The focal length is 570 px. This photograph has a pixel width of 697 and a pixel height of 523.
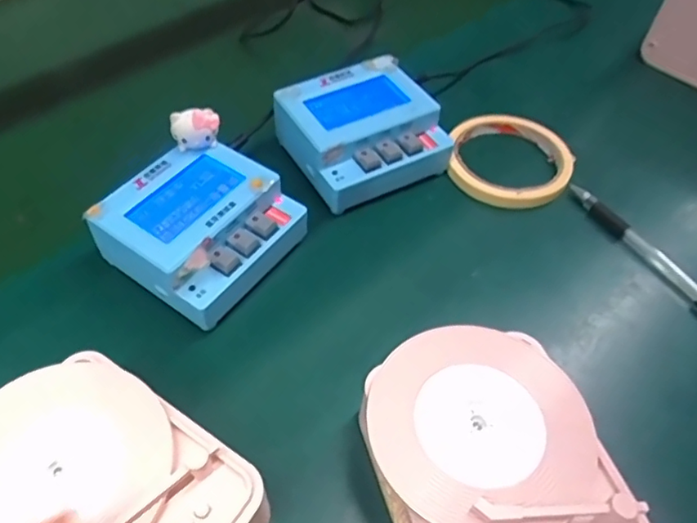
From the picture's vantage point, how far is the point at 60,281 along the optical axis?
36.3cm

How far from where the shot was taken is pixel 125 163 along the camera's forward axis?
60.0cm

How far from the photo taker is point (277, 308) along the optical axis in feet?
1.18

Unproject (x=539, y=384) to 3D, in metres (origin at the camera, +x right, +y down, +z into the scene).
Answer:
(0.093, 0.060, 0.283)

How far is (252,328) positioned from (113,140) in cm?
35.9

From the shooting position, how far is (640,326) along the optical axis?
14.37 inches

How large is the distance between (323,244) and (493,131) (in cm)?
18.5

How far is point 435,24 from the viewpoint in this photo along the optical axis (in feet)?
2.07

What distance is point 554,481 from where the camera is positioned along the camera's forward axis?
0.826ft

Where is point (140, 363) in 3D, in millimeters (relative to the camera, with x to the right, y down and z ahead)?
(-124, 60, 330)

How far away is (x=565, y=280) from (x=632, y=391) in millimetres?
81

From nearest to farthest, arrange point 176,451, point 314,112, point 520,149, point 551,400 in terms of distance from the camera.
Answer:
point 176,451 → point 551,400 → point 314,112 → point 520,149

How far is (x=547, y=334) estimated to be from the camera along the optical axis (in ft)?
1.18

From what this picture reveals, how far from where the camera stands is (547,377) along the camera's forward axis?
0.28 meters

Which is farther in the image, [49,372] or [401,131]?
[401,131]

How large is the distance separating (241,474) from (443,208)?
0.24 metres

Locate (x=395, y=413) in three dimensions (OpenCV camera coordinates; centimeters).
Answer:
(2.1, 7.1, 26.7)

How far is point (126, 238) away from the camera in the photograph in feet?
1.07

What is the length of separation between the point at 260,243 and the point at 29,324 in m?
0.15

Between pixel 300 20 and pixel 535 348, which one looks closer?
pixel 535 348

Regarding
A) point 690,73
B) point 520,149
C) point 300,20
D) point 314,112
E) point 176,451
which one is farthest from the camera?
point 300,20

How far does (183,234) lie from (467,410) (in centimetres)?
18.8

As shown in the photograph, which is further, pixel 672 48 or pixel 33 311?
pixel 672 48
